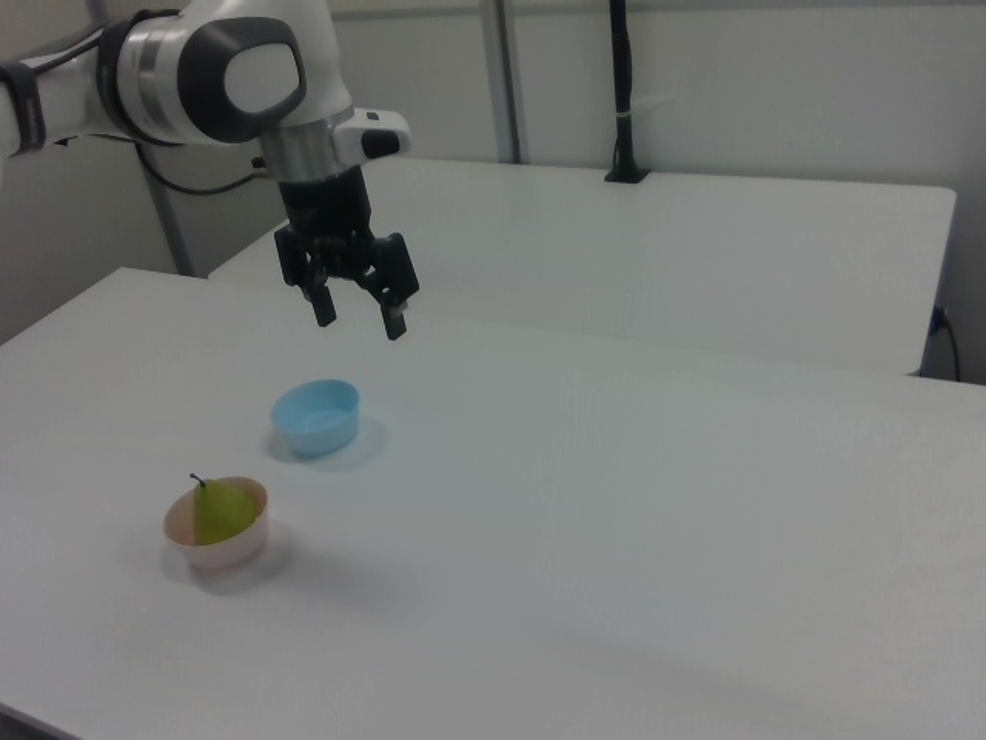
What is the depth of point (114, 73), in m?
0.709
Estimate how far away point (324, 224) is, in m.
0.823
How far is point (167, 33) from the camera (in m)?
0.687
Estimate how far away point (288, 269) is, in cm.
91.4
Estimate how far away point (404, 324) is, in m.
0.885
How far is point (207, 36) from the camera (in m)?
0.676
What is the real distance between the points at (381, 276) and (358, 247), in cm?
3.8
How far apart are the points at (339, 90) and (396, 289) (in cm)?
17.7
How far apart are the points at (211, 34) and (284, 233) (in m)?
0.244
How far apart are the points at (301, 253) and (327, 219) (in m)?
0.105
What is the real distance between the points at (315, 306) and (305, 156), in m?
0.182
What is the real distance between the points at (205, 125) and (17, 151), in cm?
13.7
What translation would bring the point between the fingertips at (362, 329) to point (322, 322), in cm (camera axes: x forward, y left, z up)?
1.5, 4.2, 0.7
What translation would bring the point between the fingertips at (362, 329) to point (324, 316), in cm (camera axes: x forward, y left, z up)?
1.5, 4.1, 1.3
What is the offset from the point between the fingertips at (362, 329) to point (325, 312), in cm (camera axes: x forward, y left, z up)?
1.6, 3.9, 1.8
